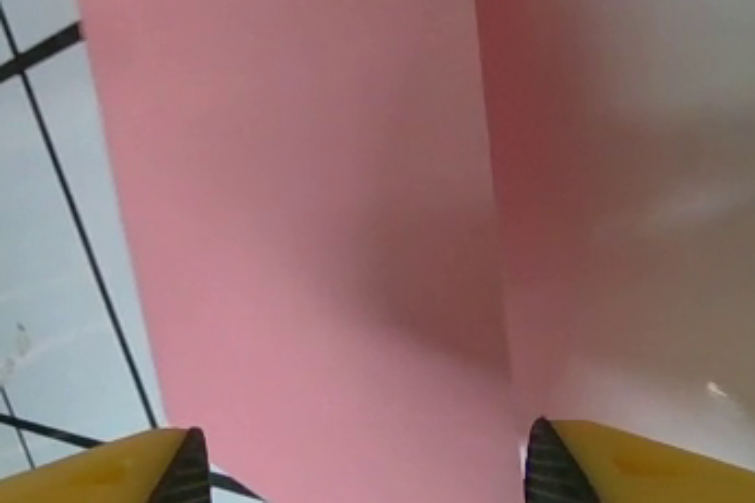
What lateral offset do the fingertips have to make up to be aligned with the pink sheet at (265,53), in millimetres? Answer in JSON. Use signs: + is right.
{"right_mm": -15}
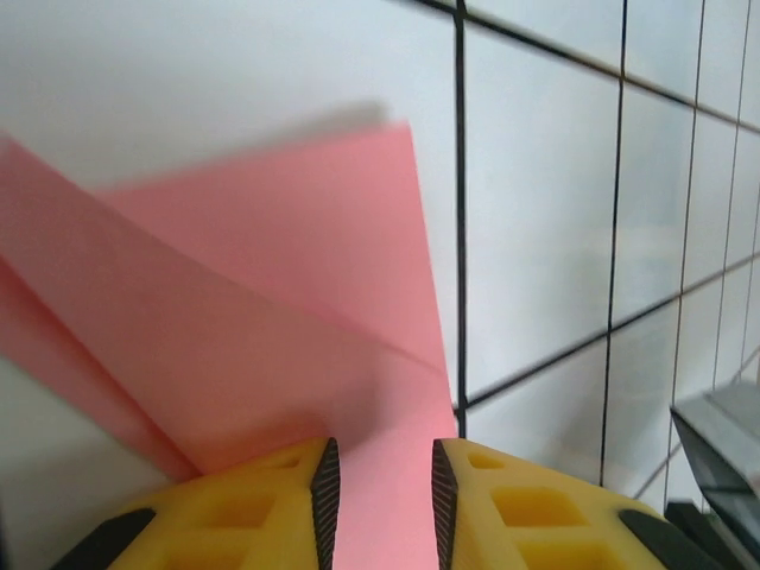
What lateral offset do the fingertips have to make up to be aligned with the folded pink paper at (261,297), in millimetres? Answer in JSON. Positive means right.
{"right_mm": -22}
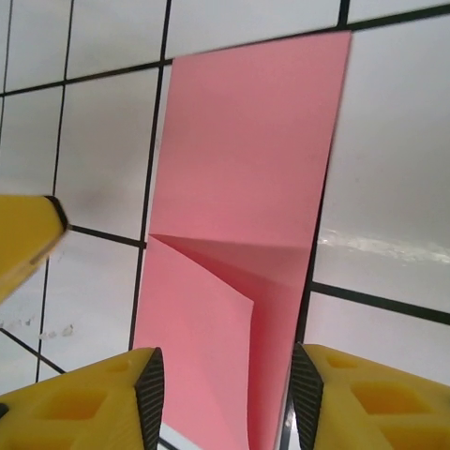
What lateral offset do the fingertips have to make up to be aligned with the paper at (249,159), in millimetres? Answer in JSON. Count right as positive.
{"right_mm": 11}
